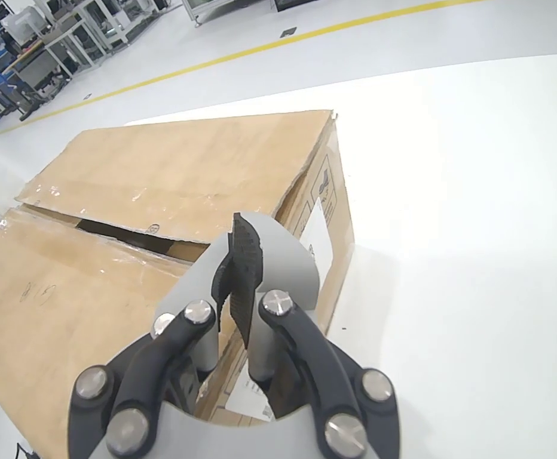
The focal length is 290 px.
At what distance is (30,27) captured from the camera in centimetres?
348.5

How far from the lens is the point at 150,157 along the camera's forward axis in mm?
221

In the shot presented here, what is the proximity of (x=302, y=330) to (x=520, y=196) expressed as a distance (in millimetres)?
298

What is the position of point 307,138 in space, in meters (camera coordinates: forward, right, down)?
(0.171, 0.016, -0.053)

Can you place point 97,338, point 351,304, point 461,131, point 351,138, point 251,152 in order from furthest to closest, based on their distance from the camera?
point 351,138, point 461,131, point 351,304, point 251,152, point 97,338

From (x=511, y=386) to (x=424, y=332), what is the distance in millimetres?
64

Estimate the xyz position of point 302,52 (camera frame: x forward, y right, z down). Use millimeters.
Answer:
(1875, 151, -1149)

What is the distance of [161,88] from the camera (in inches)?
95.97

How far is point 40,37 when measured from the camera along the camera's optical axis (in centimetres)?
355.1

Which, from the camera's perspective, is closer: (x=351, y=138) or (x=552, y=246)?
(x=552, y=246)

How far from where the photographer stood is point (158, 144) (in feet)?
0.749

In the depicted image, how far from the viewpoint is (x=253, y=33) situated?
2364 millimetres

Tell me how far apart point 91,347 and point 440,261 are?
10.92 inches

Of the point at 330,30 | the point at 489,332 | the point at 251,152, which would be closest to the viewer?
the point at 251,152

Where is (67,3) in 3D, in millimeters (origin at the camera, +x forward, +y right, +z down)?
(3495, -2894, -3140)

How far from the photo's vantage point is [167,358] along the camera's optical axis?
0.224ft

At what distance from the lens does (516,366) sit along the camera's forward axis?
8.13 inches

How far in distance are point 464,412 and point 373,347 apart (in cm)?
7.3

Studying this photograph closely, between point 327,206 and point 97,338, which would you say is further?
point 327,206

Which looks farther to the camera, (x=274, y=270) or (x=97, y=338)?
(x=97, y=338)

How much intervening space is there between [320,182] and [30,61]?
5378 millimetres

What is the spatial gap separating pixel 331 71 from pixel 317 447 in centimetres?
185.3

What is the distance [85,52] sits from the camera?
3.855 meters
